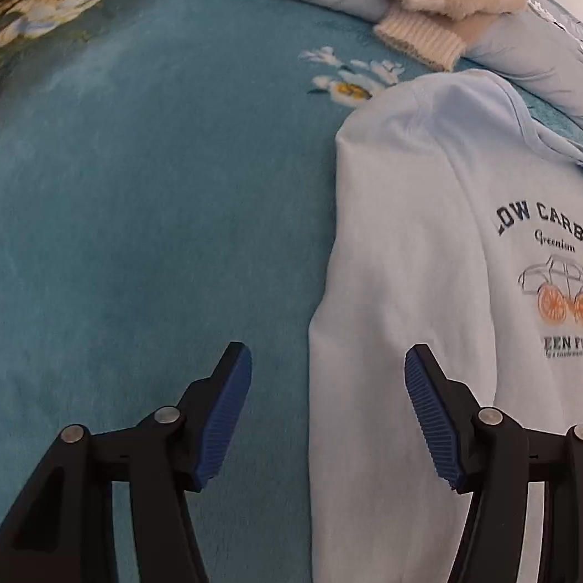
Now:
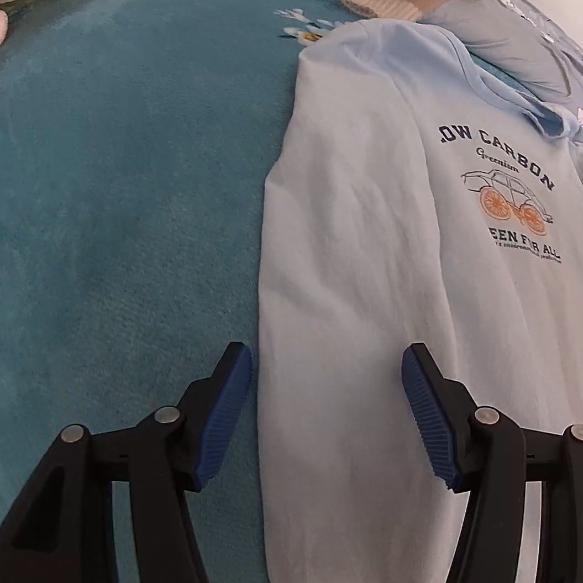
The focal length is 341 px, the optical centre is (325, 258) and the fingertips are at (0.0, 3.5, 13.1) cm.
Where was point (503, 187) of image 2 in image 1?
[560, 277]
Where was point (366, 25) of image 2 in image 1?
[416, 91]
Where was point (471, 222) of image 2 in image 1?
[528, 342]
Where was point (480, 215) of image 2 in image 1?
[538, 326]
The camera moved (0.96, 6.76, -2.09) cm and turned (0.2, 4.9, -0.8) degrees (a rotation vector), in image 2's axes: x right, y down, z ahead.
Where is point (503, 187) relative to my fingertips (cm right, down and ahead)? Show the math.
In image 1: (560, 277)
Lens distortion: too large to triangulate
Depth by eye: about 22.1 cm
Right of the camera: about 13.0 cm
Down from the camera: about -5.2 cm
From the fingertips = (right, down, depth) - fingertips = (13.0, -5.2, 22.1) - (0.0, 3.5, 13.1) = (13.0, -8.7, 9.0) cm
Is that point where the fingertips would close? no
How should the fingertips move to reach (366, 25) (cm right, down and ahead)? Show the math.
In image 1: (416, 91)
Lens distortion: too large to triangulate
Depth by eye: about 20.1 cm
Right of the camera: about 2.9 cm
Down from the camera: about -16.7 cm
From the fingertips = (right, down, depth) - fingertips = (2.9, -16.7, 20.1) - (0.0, 3.5, 13.1) = (2.9, -20.2, 7.0) cm
Is that point where the fingertips would close? no
